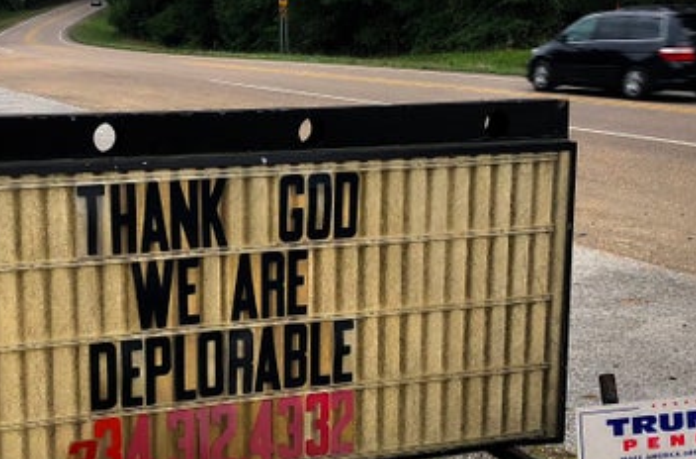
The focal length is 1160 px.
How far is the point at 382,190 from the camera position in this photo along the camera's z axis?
313 centimetres

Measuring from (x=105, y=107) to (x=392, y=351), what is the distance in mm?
15739

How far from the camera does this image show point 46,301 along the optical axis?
277cm

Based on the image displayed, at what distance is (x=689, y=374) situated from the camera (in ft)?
18.0

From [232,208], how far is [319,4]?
64.3 meters

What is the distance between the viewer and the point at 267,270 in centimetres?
302

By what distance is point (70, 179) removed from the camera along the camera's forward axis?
2.74 m

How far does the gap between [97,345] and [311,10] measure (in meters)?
64.9

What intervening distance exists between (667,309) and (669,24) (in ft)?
46.2

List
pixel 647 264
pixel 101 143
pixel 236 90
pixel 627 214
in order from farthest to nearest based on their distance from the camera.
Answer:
1. pixel 236 90
2. pixel 627 214
3. pixel 647 264
4. pixel 101 143

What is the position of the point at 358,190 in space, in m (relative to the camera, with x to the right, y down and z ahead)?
(0.03, -0.10, 3.10)

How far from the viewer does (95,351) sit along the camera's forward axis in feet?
9.36

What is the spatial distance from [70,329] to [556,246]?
4.67ft

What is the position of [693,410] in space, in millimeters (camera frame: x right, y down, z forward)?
(923, 487, 3200)

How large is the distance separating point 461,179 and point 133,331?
100 centimetres

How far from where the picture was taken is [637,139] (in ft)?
48.2

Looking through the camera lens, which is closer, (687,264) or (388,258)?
(388,258)

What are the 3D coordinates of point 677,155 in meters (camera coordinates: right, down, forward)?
(3.66, -0.82, 13.37)

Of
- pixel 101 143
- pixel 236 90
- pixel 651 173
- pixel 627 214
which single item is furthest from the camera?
pixel 236 90

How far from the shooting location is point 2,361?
2.75 metres

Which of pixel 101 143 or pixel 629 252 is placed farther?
pixel 629 252

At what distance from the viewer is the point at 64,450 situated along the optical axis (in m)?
2.86
